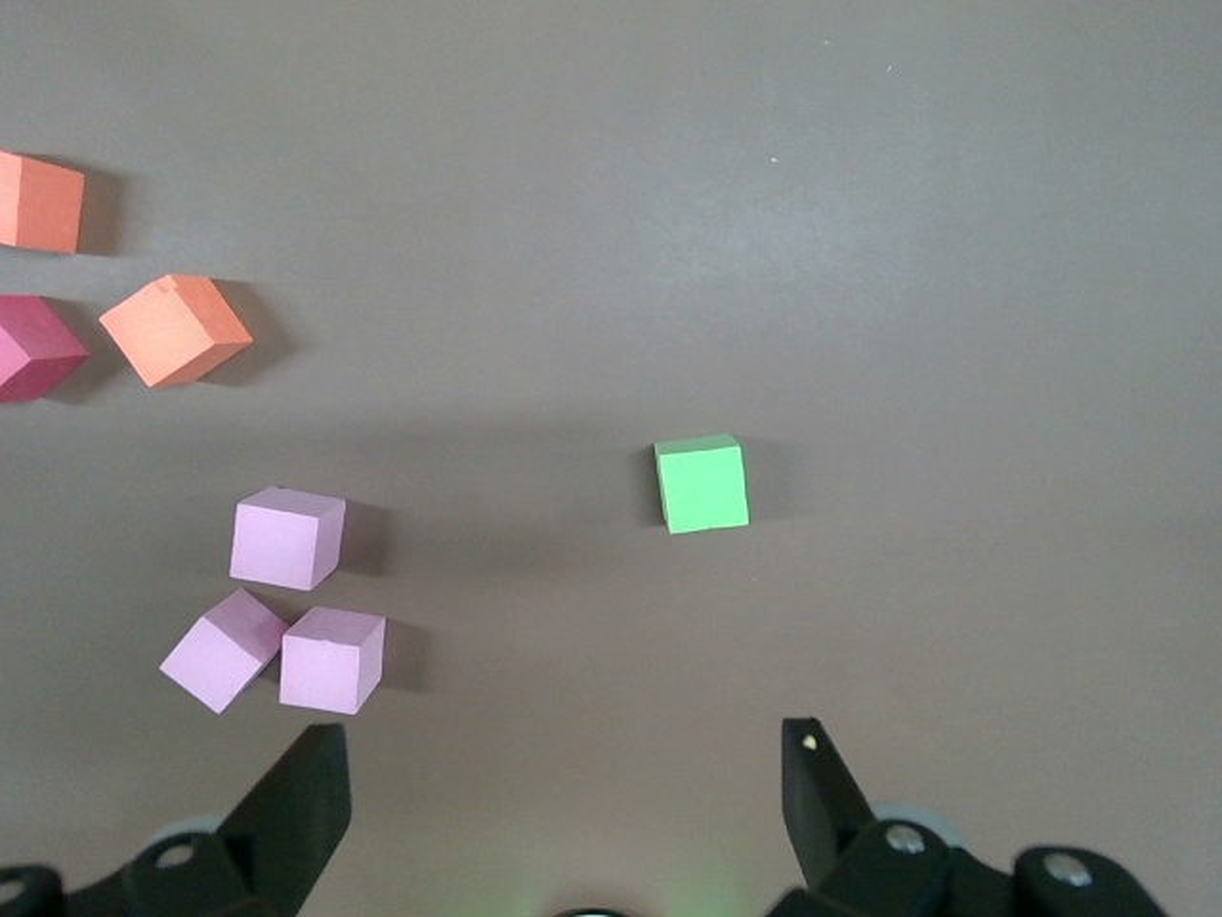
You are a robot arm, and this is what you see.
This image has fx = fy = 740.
The pink matte foam cube near (x=333, y=648) has a depth from the camera of 0.572 metres.
A gripper closing on the orange block near (x=176, y=329) needs an opening of about 0.079 metres.
Measured across, the pink matte foam cube near (x=333, y=648) comes to 0.076 metres.
